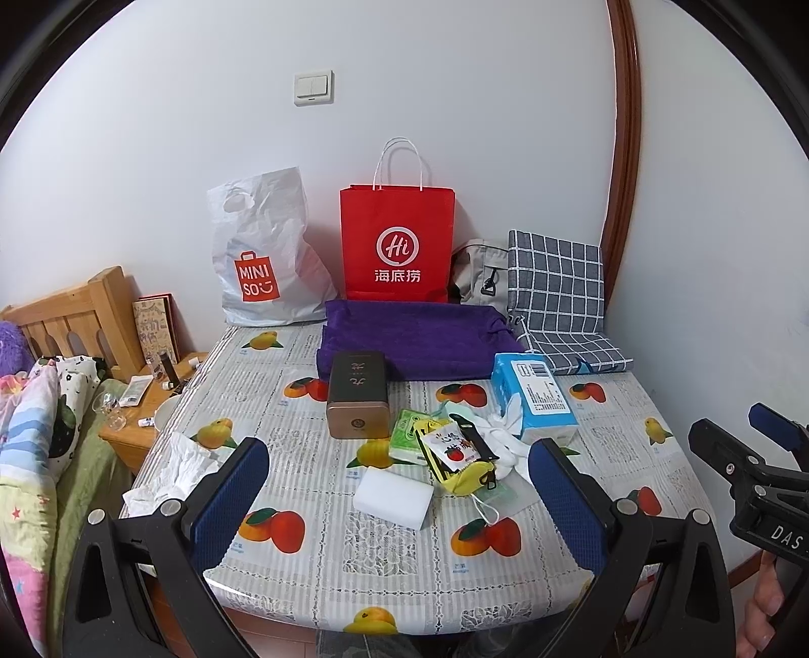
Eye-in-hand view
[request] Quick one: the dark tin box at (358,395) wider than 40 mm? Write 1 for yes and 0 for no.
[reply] 1
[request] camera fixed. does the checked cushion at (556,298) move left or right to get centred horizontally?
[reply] left
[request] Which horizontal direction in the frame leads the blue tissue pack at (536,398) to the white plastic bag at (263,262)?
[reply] left
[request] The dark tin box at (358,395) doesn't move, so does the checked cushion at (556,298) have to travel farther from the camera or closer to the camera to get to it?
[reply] closer
